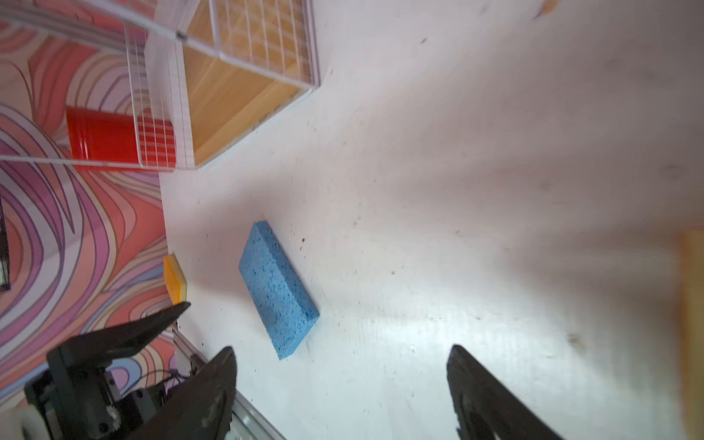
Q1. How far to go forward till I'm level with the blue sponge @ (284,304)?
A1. 12.2 centimeters.

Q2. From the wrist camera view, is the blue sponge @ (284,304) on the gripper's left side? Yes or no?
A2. Yes.

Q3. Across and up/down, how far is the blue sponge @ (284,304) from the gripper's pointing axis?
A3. Left by 5.1 centimeters, down by 9.4 centimeters.

